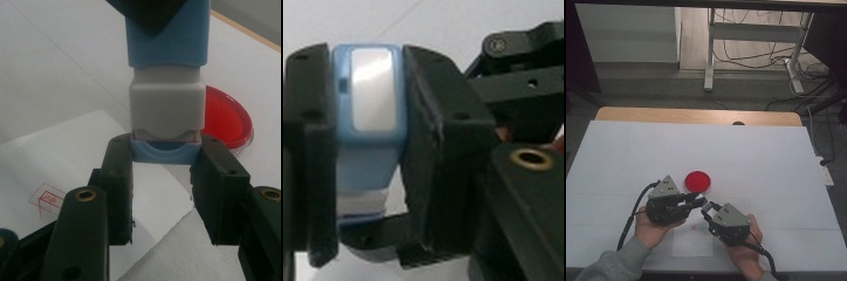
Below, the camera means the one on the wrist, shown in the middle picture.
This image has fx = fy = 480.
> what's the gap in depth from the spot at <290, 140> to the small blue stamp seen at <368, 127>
The small blue stamp seen at <368, 127> is 2.1 centimeters farther back.
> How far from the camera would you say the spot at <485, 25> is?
Roughly 36.6 centimeters.
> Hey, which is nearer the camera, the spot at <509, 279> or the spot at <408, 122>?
The spot at <509, 279> is nearer.
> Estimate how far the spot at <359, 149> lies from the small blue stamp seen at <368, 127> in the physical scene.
I'd say 0.5 centimeters.
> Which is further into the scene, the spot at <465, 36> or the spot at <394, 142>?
The spot at <465, 36> lies farther out.
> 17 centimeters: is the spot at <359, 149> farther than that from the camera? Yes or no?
No.
